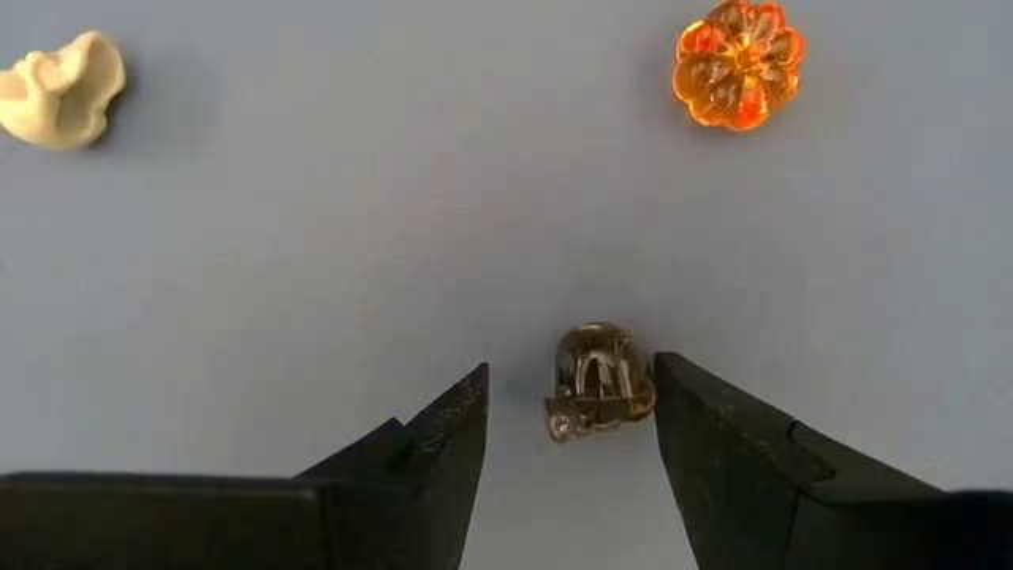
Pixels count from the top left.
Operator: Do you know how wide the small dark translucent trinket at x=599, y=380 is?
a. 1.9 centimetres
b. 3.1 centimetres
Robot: a. 1.9 centimetres
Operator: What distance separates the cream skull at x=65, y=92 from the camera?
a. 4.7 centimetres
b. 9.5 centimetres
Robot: b. 9.5 centimetres
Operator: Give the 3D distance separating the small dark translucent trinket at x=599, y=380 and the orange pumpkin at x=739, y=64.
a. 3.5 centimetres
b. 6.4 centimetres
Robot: b. 6.4 centimetres
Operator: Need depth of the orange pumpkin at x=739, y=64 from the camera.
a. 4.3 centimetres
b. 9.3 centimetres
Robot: b. 9.3 centimetres
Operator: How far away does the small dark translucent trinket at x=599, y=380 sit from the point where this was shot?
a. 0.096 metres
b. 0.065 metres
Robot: a. 0.096 metres
